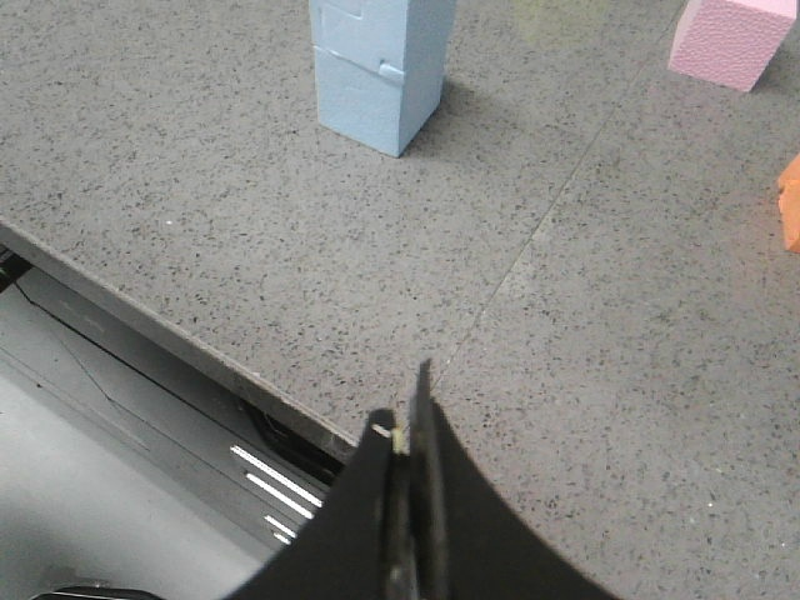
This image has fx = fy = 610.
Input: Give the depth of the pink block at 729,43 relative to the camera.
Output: 16.8 inches.
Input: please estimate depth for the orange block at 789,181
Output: 15.1 inches.
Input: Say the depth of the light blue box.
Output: 13.4 inches.
